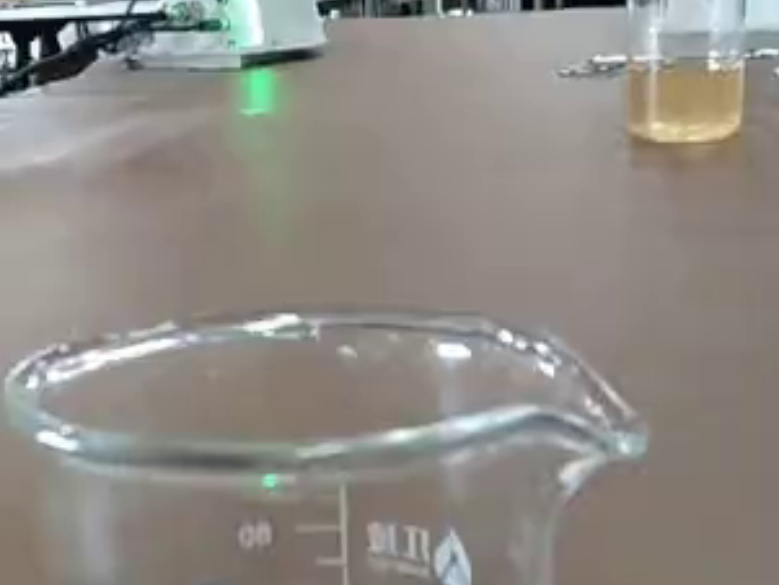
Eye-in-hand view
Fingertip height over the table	1.2 in
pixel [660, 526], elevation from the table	0.0 in
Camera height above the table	4.9 in
